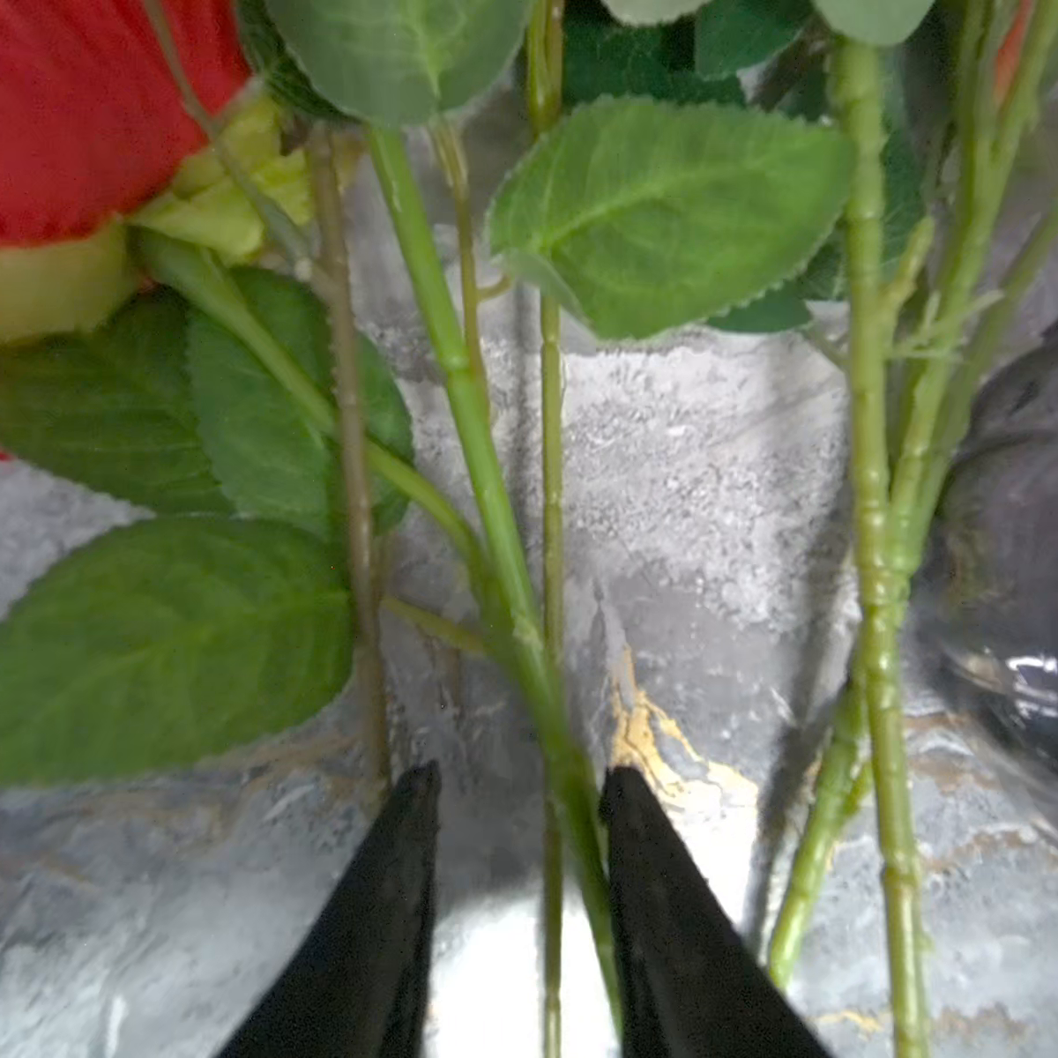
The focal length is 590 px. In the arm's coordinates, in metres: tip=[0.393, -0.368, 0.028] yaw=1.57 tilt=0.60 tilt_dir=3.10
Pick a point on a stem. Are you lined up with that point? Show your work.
Stem: at (571, 784)
Spot straight below the gripper: (519, 806)
Gap right in the image ~ 0.009 m
Gap up in the image ~ 0.007 m
Image right, in the arm's axes = (cos(yaw), sin(yaw)) = (cos(1.57), sin(1.57)) = (0.001, 1.000)
Image up, in the arm's axes = (-sin(yaw), cos(yaw)) = (-1.000, 0.001)
Move = gap right * image right + gap up * image up = 0.009 * (0.001, 1.000) + 0.007 * (-1.000, 0.001) = (-0.007, 0.009) m
Target = tip + move = (0.393, -0.368) + (-0.007, 0.009) = (0.386, -0.359) m
Distance to move = sqrt((-0.007)**2 + 0.009**2) = 0.011 m
Lined up (within 0.02 m)? 0.011 < 0.02, so yes
